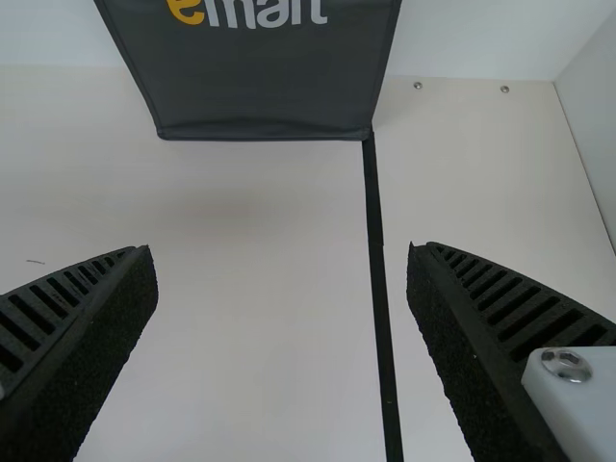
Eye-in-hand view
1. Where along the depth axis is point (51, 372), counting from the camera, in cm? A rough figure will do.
7
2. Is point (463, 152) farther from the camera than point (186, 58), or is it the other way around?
point (463, 152)
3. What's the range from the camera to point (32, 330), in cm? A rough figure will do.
7
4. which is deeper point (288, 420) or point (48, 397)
point (288, 420)
